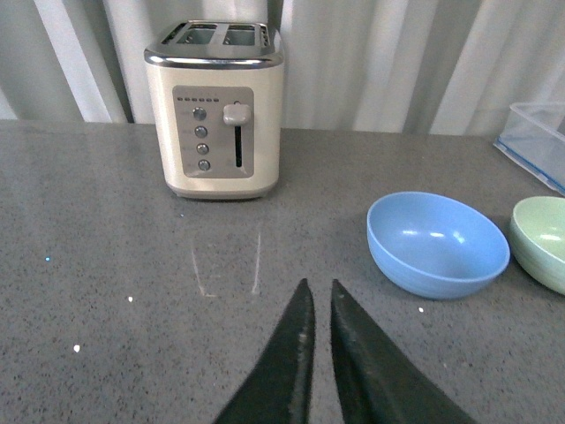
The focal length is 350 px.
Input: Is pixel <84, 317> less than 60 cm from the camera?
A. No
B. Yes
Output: B.
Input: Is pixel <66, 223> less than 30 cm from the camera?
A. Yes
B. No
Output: B.
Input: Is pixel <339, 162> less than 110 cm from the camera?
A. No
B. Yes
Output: B.
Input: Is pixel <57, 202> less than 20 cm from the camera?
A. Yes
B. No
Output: B.
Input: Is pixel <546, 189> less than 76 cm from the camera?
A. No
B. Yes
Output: B.
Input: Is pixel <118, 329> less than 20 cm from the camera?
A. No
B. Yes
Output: A.
